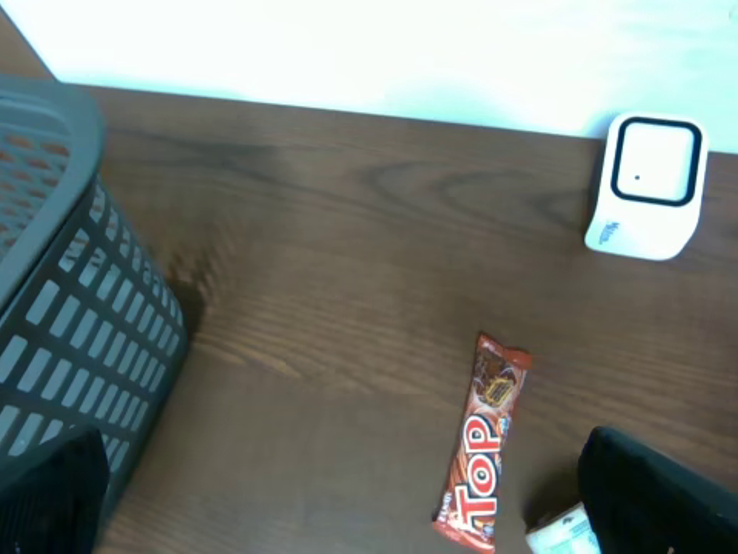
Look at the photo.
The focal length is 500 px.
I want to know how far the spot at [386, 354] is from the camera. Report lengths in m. 0.500 m
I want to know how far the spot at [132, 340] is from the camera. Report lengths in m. 0.392 m
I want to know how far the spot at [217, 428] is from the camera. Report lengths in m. 0.478 m
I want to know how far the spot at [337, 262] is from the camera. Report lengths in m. 0.551 m
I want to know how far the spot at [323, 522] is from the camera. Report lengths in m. 0.435 m
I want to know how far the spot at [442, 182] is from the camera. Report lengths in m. 0.590 m
